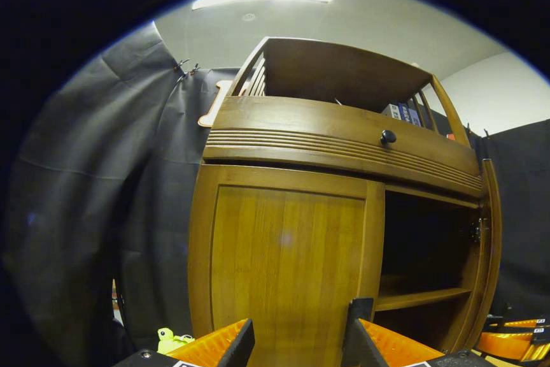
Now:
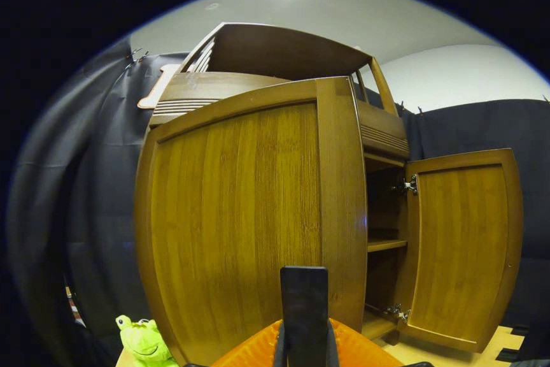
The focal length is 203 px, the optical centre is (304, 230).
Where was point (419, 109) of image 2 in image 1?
[485, 132]
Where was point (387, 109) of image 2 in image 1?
[457, 137]
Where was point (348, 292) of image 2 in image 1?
out of view
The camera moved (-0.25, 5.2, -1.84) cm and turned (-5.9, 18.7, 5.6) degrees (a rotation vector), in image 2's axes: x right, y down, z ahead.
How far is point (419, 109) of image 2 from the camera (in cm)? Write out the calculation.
Same point in image 1: (485, 132)
Lens distortion: too large to triangulate
Depth: about 102.6 cm
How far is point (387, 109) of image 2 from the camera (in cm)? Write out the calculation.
Same point in image 1: (457, 137)
Lens distortion: too large to triangulate
Depth: about 44.4 cm
